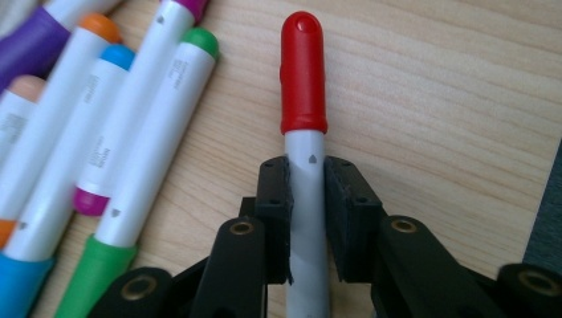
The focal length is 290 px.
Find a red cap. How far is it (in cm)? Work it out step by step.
Position in the image: (301, 72)
Edge pixels: (280, 73), (323, 72)
Apparent size = √((323 - 280)² + (73 - 72)²) = 43 px
Actual size ≈ 1.4 cm
Depth = focal length × actual size / apparent size = 290 × 1.4 / 43 = 9.4 cm
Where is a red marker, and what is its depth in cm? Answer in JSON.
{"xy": [302, 96], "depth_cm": 8.9}
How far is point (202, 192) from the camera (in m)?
0.12
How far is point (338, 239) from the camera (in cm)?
7.9
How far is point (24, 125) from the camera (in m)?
0.11
